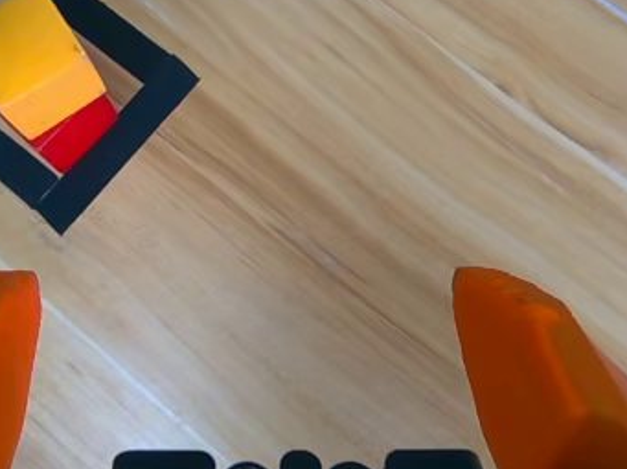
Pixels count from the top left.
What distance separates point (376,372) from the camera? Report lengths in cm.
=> 33.3
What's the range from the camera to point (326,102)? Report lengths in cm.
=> 35.4
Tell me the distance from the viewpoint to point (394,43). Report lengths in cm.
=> 36.1
